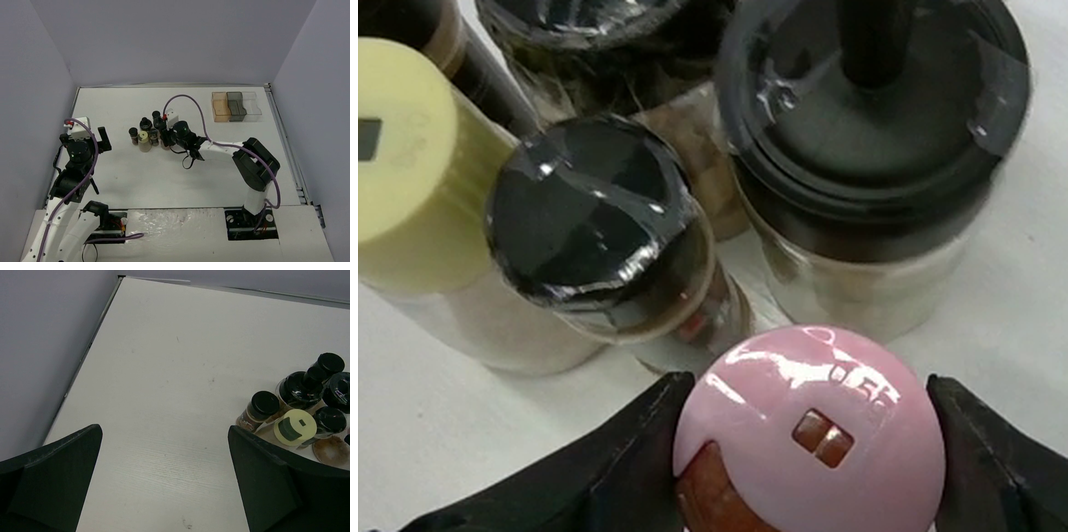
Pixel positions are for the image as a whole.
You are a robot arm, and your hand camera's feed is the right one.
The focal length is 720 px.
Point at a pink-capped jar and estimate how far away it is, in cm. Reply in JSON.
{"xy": [812, 448], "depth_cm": 11.6}
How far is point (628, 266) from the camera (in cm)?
13.3
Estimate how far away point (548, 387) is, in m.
0.232
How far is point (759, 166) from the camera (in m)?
0.134
